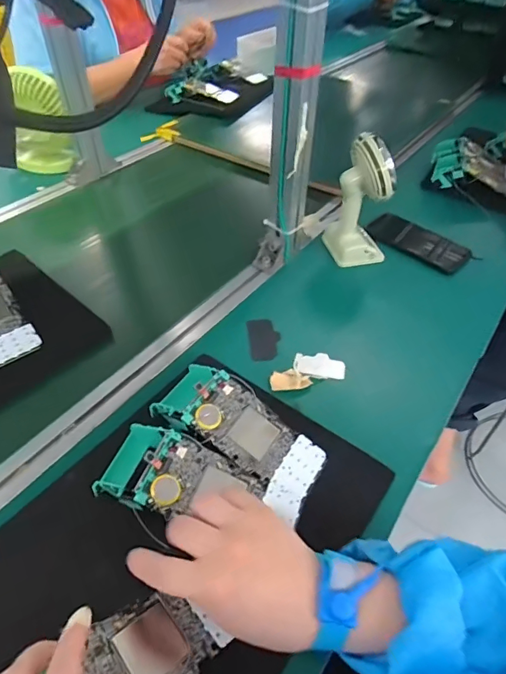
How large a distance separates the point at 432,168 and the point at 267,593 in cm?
79.8

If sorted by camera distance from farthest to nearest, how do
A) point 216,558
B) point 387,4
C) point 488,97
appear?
point 387,4 → point 488,97 → point 216,558

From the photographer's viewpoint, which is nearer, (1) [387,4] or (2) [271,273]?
(2) [271,273]

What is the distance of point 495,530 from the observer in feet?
3.69

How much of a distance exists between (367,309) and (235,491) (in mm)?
367

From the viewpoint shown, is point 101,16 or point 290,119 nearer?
point 290,119

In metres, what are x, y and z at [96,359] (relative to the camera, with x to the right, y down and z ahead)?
(-0.202, 0.029, 0.570)

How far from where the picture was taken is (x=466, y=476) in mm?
1153

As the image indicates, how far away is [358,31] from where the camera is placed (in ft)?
5.41

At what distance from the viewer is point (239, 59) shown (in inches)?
45.97

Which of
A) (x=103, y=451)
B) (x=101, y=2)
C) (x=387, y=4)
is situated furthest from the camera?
(x=387, y=4)

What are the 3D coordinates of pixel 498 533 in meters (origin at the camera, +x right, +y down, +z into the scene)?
(0.626, 0.501, 1.122)

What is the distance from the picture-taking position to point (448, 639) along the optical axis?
282 millimetres

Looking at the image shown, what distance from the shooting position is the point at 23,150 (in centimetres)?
84.0

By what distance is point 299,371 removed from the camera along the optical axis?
1.718ft

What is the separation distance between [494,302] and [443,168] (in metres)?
0.31

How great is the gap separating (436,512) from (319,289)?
2.680 feet

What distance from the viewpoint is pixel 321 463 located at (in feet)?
1.42

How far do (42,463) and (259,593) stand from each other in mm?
277

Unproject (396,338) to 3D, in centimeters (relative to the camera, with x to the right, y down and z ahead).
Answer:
(19.4, 0.2, 59.4)

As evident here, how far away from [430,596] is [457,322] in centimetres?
40.0

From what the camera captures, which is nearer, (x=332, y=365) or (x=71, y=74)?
(x=332, y=365)

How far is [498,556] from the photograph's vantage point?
14.13 inches
